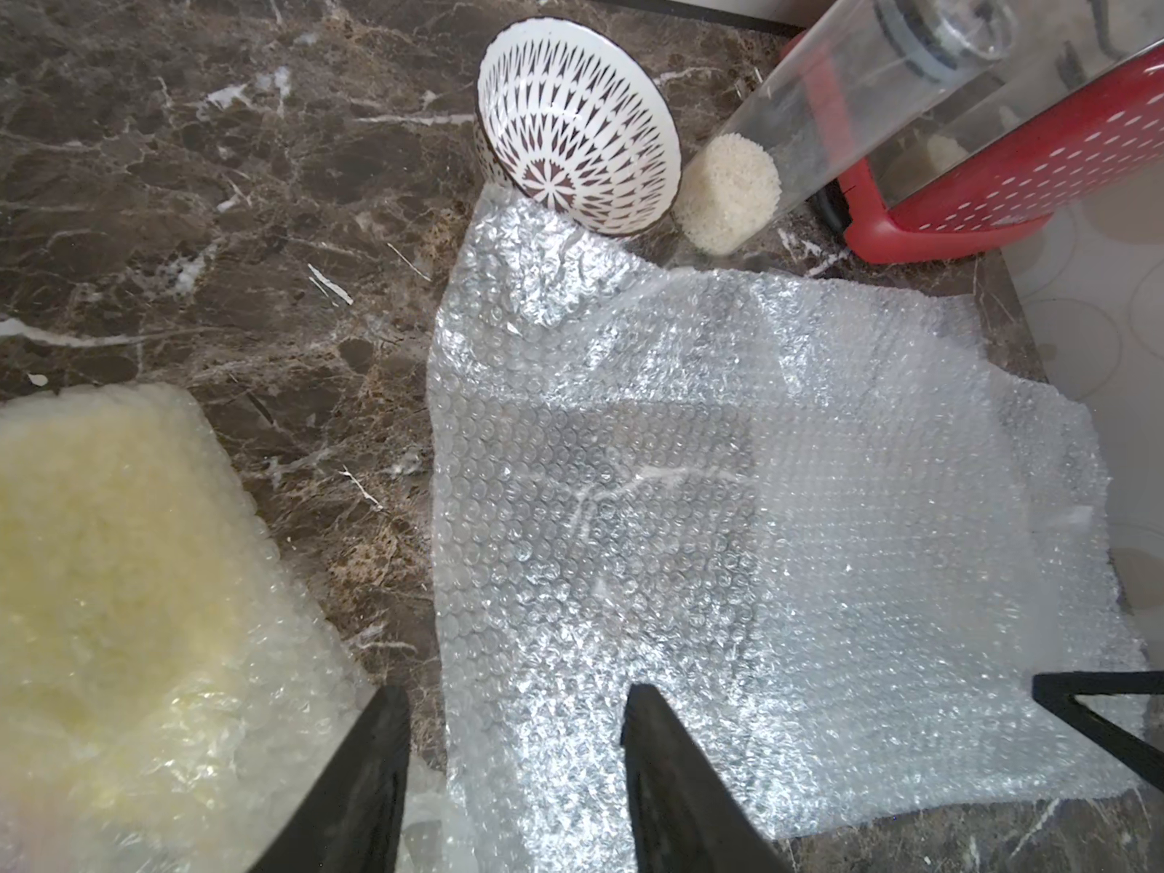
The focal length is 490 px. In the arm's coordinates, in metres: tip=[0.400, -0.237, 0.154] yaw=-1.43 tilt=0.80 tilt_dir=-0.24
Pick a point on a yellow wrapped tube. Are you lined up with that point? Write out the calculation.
Yellow wrapped tube: pixel (51, 605)
Where the gripper would land, going straight down: (403, 634)
Offset right in the image ≈ -0.097 m
Offset up in the image ≈ 0.017 m
Image right, in the arm's axes = (cos(yaw), sin(yaw)) = (cos(-1.43), sin(-1.43)) = (0.140, -0.990)
Image up, in the arm's axes = (-sin(yaw), cos(yaw)) = (0.990, 0.140)
Move = offset right × image right + offset up × image up = -0.097 × (0.140, -0.990) + 0.017 × (0.990, 0.140) = (0.003, 0.098) m
New position = tip + move = (0.400, -0.237) + (0.003, 0.098) = (0.403, -0.139) m
Distance to move = √(0.003² + 0.098²) = 0.098 m
Lined up (within 0.02 m)? 0.098 ≥ 0.02, so no
